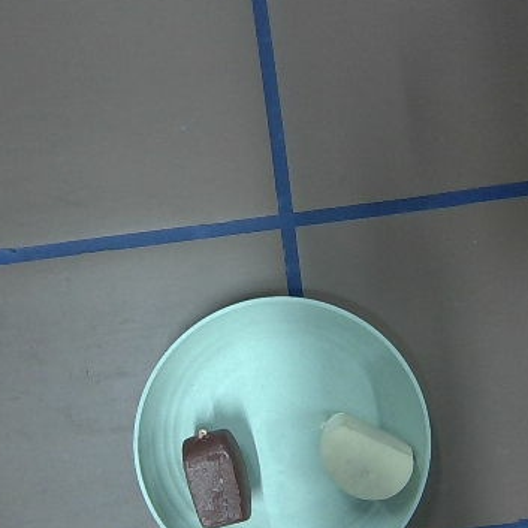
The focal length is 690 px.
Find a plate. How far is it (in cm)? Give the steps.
Position in the image: (271, 359)
Opposite edges: (133, 442), (430, 442)
Apparent span = 430 - 133 = 297 px
True span ≈ 19.7 cm
Depth = focal length × true span / apparent span = 690 × 19.7 / 297 = 45.8 cm
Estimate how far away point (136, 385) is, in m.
0.486
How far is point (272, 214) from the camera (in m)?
0.476
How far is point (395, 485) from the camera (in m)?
0.449
